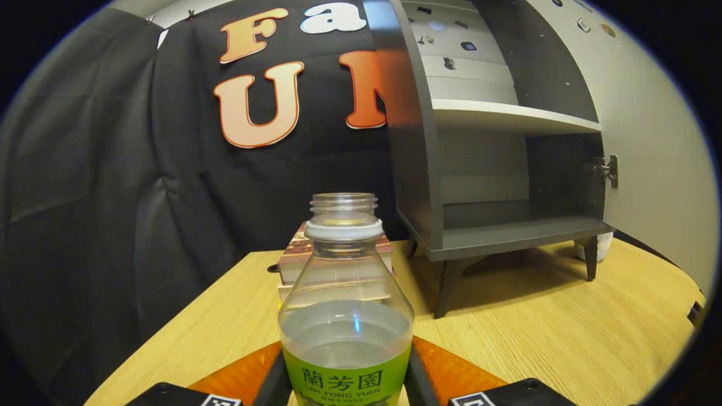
Operator: Find the distance between the point at (389,356) and the camera.
A) 0.09m
B) 0.06m
Robot: A)
Operator: What's the camera depth reading for the point at (393,239)?
A) 0.75m
B) 3.53m
C) 1.62m
D) 7.68m
Robot: A)
Operator: What distance is there between the point at (389,356) and the point at (434,334)?
A) 0.14m
B) 0.07m
C) 0.28m
D) 0.53m
Robot: C)
Operator: What's the as-the-crow-flies distance from the point at (393,239) to the point at (224,162)?
A) 0.92m
B) 0.62m
Robot: B)
Operator: Find the depth of the point at (224,162).
A) 0.72m
B) 0.37m
C) 0.19m
D) 0.10m
Robot: A)
